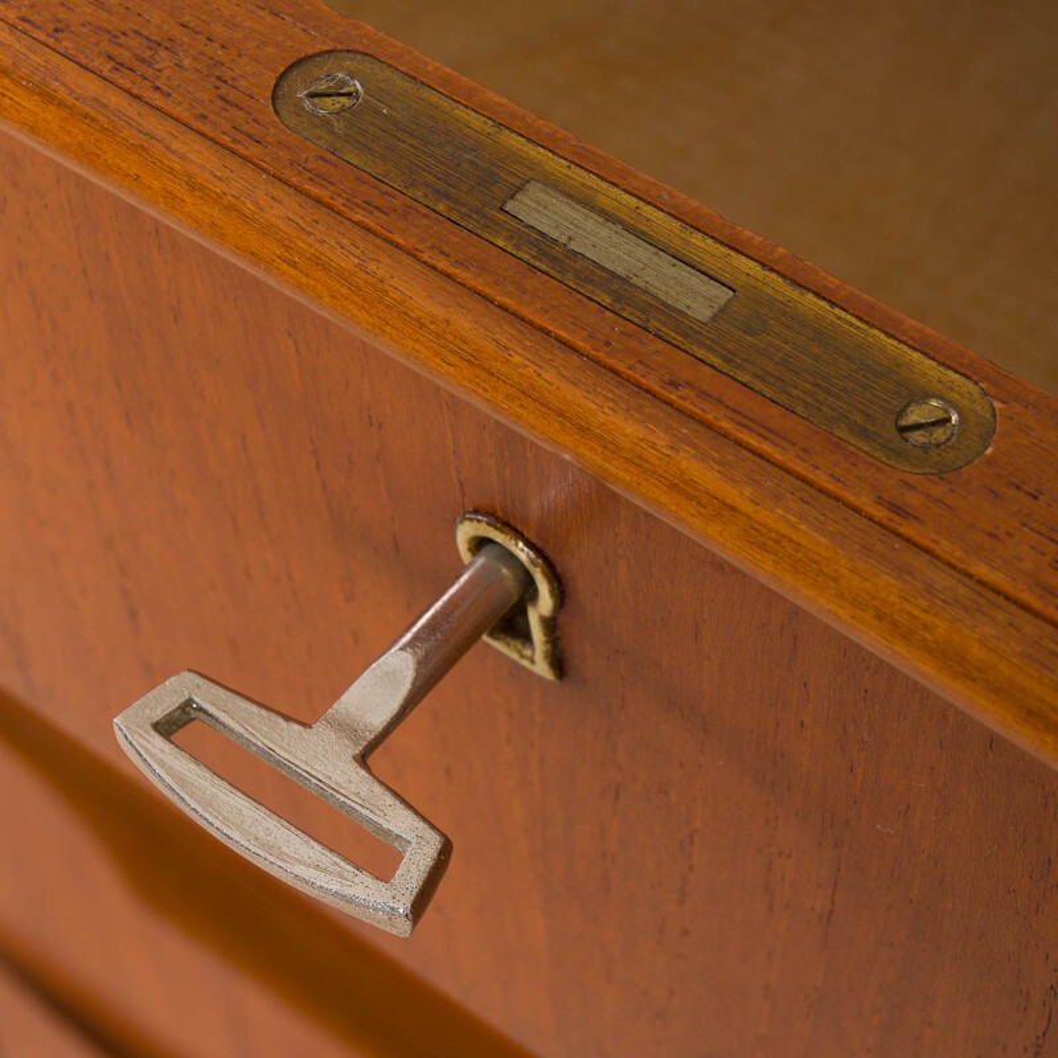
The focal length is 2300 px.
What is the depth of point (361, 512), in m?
0.213
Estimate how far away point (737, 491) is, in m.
0.173
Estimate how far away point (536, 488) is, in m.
0.191
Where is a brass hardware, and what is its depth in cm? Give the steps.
Position in the image: (638, 263)
Edge pixels: (283, 73), (981, 448)
Size in pixels = √((981 − 283)² + (448 − 73)²) = 792 px
Real size ≈ 6.5 cm
Depth = focal length × real size / size in pixels = 2300 × 6.5 / 792 = 18.9 cm
